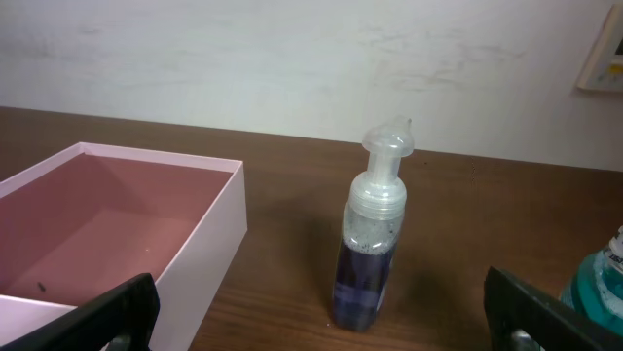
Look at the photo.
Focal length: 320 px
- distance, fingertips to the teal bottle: 15.7 cm.
